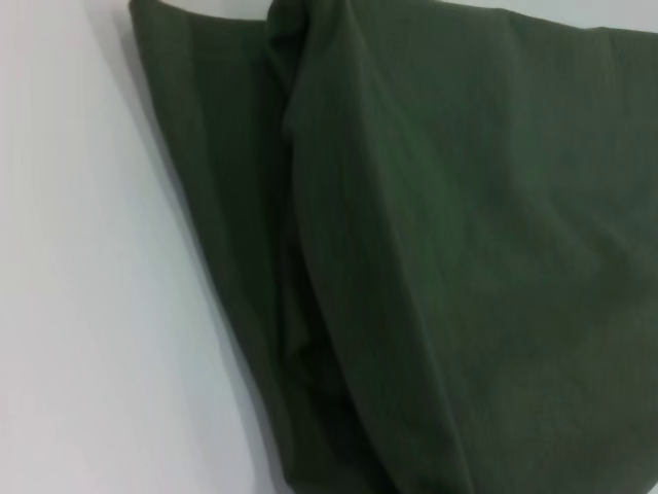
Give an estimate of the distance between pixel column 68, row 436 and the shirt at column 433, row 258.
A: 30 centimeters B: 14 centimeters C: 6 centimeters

B

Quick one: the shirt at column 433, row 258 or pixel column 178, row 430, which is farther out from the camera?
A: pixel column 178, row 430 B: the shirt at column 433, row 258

B

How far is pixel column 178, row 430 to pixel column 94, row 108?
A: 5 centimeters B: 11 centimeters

B

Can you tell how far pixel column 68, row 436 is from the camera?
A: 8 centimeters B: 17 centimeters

B

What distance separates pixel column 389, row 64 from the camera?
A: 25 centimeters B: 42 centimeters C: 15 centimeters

A

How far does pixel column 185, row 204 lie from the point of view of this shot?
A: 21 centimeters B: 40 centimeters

A

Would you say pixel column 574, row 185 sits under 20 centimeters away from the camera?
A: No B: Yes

A

